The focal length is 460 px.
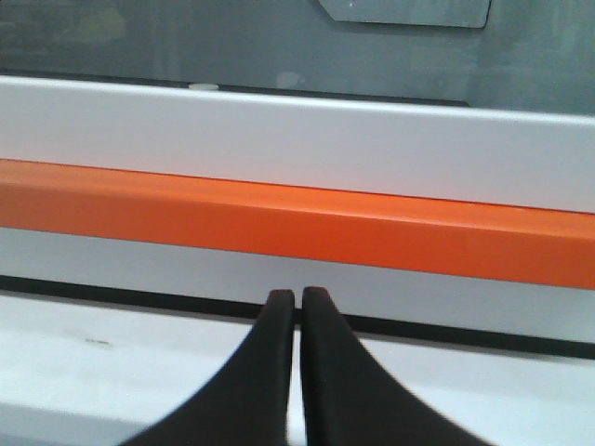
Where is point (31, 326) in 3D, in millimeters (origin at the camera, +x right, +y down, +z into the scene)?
(-128, 57, 225)

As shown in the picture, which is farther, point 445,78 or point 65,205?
point 445,78

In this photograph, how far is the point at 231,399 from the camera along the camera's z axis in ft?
0.223

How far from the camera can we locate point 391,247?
0.618 feet

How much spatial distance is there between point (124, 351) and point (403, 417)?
18.0 cm

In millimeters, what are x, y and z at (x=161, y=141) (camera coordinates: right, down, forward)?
(-60, -30, 206)

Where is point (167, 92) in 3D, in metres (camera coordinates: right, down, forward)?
(-0.054, -0.049, 0.194)

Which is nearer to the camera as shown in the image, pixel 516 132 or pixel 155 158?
pixel 516 132

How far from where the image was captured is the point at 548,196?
0.631 ft

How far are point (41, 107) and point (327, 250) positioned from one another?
0.143m

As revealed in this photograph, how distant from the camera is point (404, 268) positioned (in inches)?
7.51

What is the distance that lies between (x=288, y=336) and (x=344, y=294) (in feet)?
0.418

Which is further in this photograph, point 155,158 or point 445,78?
point 445,78

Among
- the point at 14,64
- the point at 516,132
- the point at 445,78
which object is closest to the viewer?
the point at 516,132

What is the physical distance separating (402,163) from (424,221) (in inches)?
1.07

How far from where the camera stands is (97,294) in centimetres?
24.5

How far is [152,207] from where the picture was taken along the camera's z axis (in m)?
0.196

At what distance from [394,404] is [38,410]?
17.8cm

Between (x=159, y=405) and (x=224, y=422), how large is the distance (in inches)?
5.84

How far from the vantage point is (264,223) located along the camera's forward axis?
0.630 feet

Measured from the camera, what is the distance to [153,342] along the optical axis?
8.60 inches

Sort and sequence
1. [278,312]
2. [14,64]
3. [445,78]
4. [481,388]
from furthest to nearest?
[14,64]
[445,78]
[481,388]
[278,312]

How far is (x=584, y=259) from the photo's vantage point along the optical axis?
0.180 m
